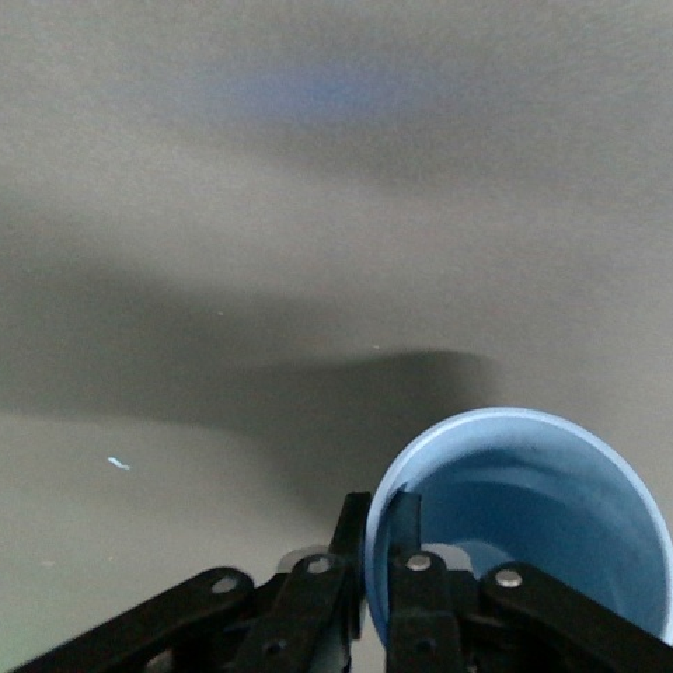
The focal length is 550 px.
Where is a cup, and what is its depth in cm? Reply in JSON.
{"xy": [554, 512], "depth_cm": 17.9}
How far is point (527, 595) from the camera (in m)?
0.106
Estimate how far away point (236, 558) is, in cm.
24.1
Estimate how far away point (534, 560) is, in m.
0.195
